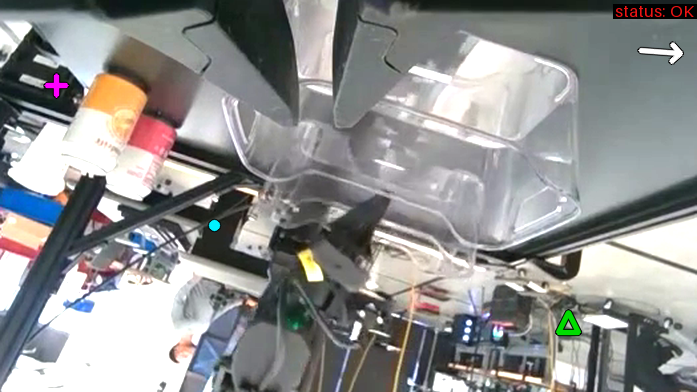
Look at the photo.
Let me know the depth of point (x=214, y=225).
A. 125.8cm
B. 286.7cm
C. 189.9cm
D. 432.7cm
A
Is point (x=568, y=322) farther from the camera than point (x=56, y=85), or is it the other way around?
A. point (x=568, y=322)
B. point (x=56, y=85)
A
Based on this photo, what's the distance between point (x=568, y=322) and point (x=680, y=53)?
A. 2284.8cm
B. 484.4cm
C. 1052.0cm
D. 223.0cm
B
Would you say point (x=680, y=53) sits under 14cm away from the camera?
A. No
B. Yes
A
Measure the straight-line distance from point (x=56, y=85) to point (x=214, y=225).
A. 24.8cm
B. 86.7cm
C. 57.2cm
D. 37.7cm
C
